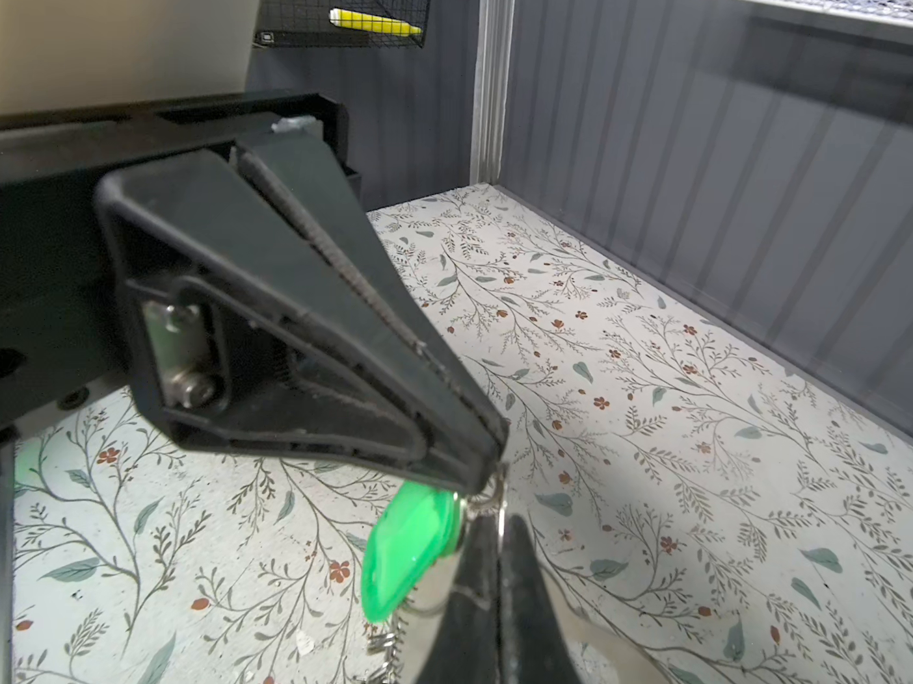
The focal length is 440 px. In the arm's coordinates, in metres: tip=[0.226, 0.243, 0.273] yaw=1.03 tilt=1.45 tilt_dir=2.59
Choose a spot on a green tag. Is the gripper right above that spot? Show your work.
Green tag: at (404, 560)
Spot straight below the gripper: (495, 540)
Offset right in the image ≈ -0.020 m
Offset up in the image ≈ 0.000 m
Image right, in the arm's axes = (cos(yaw), sin(yaw)) = (cos(1.03), sin(1.03)) = (0.515, 0.857)
Image up, in the arm's axes = (-sin(yaw), cos(yaw)) = (-0.857, 0.515)
Move = offset right * image right + offset up * image up = -0.020 * (0.515, 0.857) + 0.000 * (-0.857, 0.515) = (-0.010, -0.017) m
Goal = tip + move = (0.226, 0.243) + (-0.010, -0.017) = (0.216, 0.226) m
Length of the move = sqrt((-0.010)^2 + (-0.017)^2) = 0.01972 m
Lined up (within 0.02 m)? 0.01972 < 0.02, so yes
